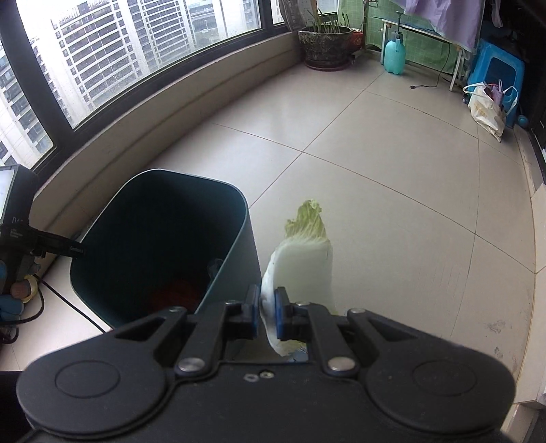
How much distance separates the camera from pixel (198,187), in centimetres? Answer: About 34.1 centimetres from the camera.
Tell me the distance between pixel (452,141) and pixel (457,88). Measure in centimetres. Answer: I'd say 68.1 centimetres.
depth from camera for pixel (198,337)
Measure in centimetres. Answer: Pixel (198,337) sits about 7.2 centimetres away.
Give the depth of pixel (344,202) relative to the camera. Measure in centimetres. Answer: Close to 62.7 centimetres.
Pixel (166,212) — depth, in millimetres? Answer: Around 409 millimetres.
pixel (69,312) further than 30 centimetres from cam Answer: yes
